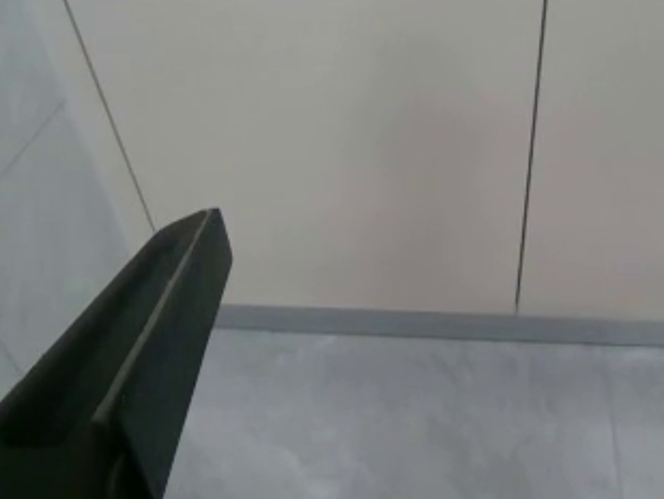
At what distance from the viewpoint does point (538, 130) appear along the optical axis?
2.167 ft

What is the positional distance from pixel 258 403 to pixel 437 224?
0.359 meters

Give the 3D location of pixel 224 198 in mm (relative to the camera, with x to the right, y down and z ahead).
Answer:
(-112, -55, 790)

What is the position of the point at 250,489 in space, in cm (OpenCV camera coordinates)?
(-9.4, 28.5, 86.0)

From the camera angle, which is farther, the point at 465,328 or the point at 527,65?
the point at 465,328

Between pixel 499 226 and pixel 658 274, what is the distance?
0.655 feet

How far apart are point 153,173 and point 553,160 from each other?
1.363ft

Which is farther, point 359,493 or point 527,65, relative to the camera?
point 359,493

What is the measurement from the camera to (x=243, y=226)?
812 mm

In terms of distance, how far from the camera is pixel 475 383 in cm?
92.2

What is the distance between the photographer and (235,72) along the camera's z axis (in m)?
0.671

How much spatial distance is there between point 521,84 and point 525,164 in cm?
9.3

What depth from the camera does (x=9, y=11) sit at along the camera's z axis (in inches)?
24.93

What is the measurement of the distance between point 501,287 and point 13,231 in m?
0.507

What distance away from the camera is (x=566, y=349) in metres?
0.932

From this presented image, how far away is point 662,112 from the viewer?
62.1cm

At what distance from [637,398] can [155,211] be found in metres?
0.633

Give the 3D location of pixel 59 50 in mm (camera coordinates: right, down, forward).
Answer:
(-243, -181, 683)

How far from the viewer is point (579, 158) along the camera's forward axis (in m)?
0.674

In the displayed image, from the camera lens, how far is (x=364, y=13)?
608 mm
